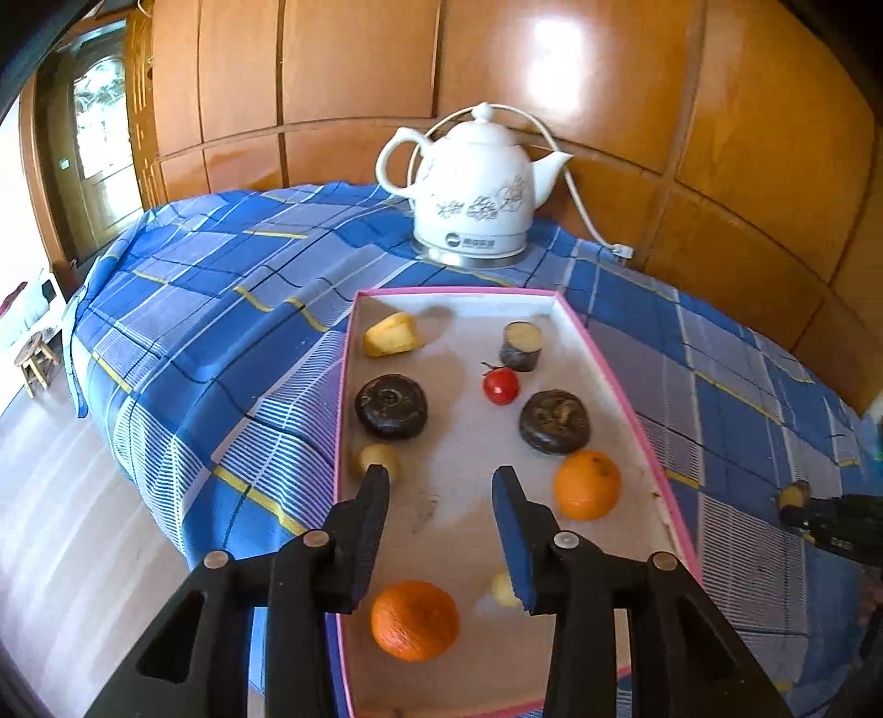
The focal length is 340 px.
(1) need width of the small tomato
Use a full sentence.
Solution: Measured across, the small tomato comes to 2.6 cm.
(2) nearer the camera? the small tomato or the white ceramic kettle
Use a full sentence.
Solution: In the depth comparison of the small tomato and the white ceramic kettle, the closer one is the small tomato.
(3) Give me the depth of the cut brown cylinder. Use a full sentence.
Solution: As far as I can tell, the cut brown cylinder is 25.1 cm from the camera.
